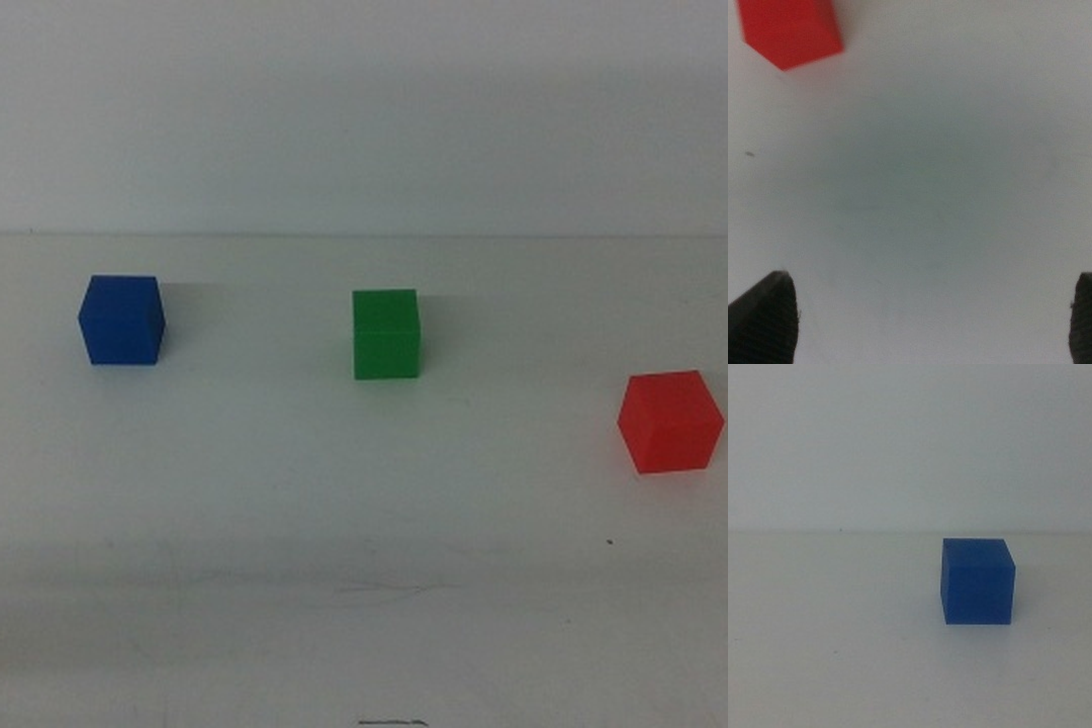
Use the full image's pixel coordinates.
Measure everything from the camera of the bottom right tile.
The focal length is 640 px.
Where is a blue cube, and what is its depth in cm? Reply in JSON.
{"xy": [978, 583], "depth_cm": 48.5}
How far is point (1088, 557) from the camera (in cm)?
61.9
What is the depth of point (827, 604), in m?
0.54
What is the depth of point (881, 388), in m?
0.61
